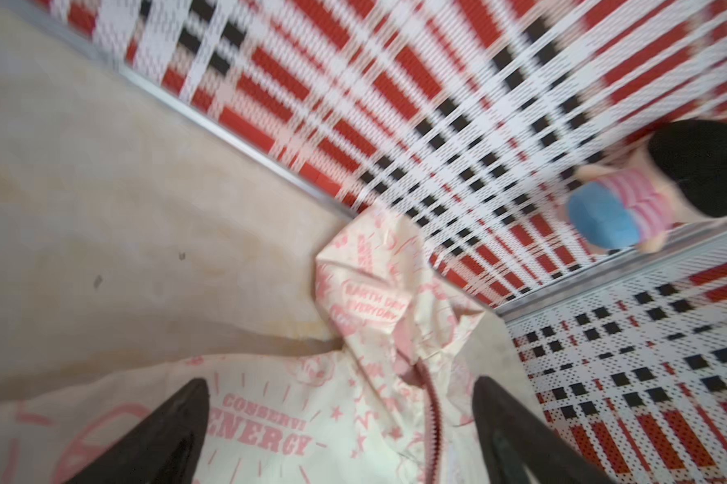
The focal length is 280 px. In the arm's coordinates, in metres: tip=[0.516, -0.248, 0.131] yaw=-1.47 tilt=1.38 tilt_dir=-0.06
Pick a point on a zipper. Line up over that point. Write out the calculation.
Zipper: pixel (435, 417)
Where the gripper would land: (228, 446)
Gap right in the picture ≈ 0.191 m
Gap up in the picture ≈ 0.051 m
Picture right, in the arm's axes = (cos(yaw), sin(yaw)) = (cos(-1.47), sin(-1.47)) = (0.101, -0.995)
Picture up, in the arm's axes = (-sin(yaw), cos(yaw)) = (0.995, 0.101)
Move = gap right × picture right + gap up × picture up = 0.191 × (0.101, -0.995) + 0.051 × (0.995, 0.101) = (0.070, -0.185) m
Target = tip + move = (0.516, -0.248) + (0.070, -0.185) = (0.586, -0.433) m
Distance to move = √(0.070² + (-0.185)²) = 0.198 m
Lined up already (within 0.02 m)? 0.198 ≥ 0.02, so no
